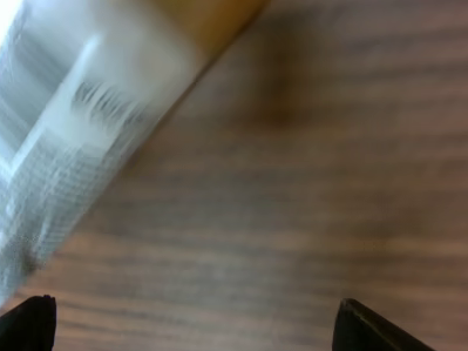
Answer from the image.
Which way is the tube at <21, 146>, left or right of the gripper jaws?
Left
